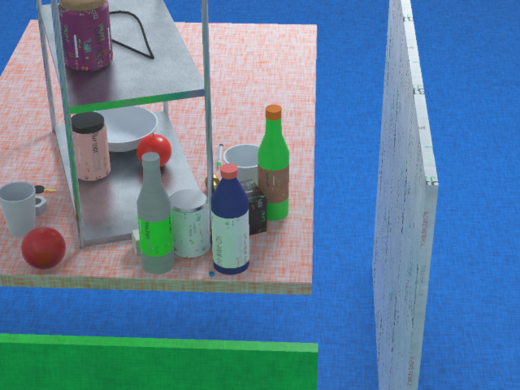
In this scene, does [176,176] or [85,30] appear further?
[176,176]

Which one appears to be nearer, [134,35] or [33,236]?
[33,236]

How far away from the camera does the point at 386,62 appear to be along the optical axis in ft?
9.455

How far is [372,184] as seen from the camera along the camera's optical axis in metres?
3.669

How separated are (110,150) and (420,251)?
726 mm

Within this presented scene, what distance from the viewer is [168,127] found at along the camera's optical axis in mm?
2390

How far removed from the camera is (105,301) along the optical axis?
10.364 feet

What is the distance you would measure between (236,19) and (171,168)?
260.8 centimetres

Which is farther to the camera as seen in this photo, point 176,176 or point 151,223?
point 176,176

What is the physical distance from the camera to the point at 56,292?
319.7 cm

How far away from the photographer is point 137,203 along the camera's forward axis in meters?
1.919

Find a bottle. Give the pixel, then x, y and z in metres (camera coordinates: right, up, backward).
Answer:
(274,166), at (0.027, 0.054, -2.049)

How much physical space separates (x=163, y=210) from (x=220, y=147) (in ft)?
1.464

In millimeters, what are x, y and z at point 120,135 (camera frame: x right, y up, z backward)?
(-299, 128, -2354)

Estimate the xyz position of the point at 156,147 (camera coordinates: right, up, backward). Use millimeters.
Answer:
(-209, 96, -2210)

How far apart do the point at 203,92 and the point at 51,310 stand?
138.3 centimetres

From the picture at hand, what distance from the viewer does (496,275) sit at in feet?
10.669

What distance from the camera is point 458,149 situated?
3.854m
